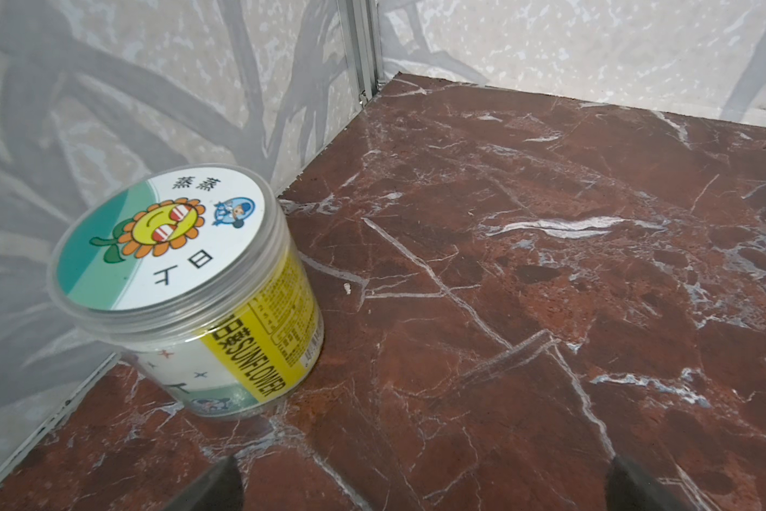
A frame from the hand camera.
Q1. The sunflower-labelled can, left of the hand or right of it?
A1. Left.

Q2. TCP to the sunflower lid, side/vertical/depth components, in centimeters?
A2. 9.8 cm to the left; 3.6 cm up; 7.0 cm forward.

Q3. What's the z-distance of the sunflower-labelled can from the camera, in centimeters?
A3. Approx. 12.9 cm.

